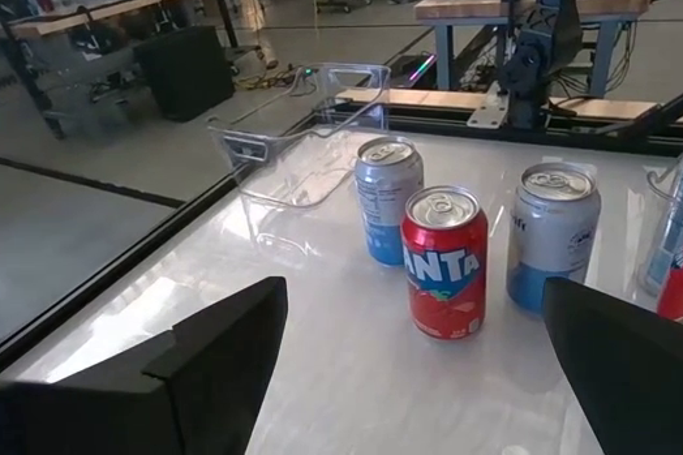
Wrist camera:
Give me a length estimate for the red soda can located at <445, 227>. I need it in cm. -> Around 12.3 cm long.
Can the hand, opened 15 cm, get around the red soda can located at <445, 227>? -> yes
Who is nearer to the camera, the red soda can located at <445, 227> or the blue-silver can located at <389, 161>? -> The red soda can is nearer the lens.
